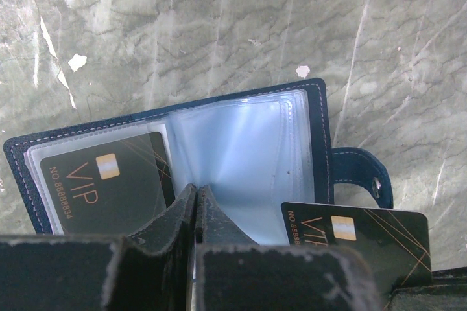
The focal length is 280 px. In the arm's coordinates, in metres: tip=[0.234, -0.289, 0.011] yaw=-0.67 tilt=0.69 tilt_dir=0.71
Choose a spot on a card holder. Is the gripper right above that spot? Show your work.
Card holder: pixel (318, 129)
Spot straight below the gripper: (197, 186)
Offset right in the picture: about 0.065 m
Offset up in the picture: about 0.032 m
Picture right, in the arm's axes = (cos(yaw), sin(yaw)) = (cos(-0.67), sin(-0.67)) = (0.784, -0.621)
Picture up, in the arm's axes = (-sin(yaw), cos(yaw)) = (0.621, 0.784)
Move = offset right * picture right + offset up * picture up = 0.065 * (0.784, -0.621) + 0.032 * (0.621, 0.784) = (0.071, -0.015) m
New position = tip + move = (0.234, -0.289) + (0.071, -0.015) = (0.305, -0.304) m
Distance to move = sqrt(0.071^2 + (-0.015)^2) = 0.073 m
Lined up (within 0.02 m)? 0.073 >= 0.02, so no
